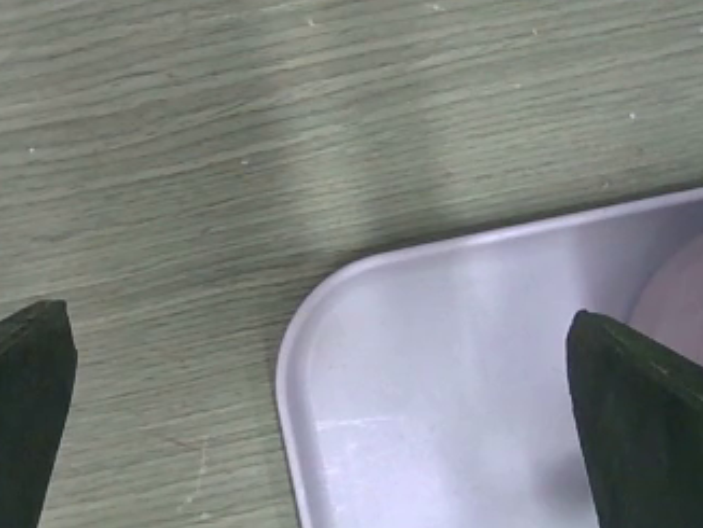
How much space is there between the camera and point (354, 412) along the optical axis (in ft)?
0.79

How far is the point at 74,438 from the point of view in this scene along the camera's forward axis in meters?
0.23

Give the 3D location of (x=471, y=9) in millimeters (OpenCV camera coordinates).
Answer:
(34, -72, 237)

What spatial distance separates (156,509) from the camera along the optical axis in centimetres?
23.9

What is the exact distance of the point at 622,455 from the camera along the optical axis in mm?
123

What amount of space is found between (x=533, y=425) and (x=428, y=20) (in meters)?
0.12

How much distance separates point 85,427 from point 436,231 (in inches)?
4.44

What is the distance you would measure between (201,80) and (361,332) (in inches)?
3.26

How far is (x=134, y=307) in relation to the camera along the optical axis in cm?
23.4

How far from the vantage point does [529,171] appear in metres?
0.24

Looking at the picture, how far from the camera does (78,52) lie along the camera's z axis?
226mm

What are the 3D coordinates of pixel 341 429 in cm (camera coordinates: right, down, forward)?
(-0.3, 4.7, 24.0)

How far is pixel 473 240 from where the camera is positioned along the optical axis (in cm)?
23.3

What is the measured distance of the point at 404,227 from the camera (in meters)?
0.24

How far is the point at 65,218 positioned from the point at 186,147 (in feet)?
0.13

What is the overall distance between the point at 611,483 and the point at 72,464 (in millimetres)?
160

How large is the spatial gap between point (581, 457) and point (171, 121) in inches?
5.98

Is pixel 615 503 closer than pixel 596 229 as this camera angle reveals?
Yes

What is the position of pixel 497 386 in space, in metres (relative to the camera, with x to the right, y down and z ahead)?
(0.042, 0.035, 0.245)

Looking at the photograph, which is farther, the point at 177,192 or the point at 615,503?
the point at 177,192
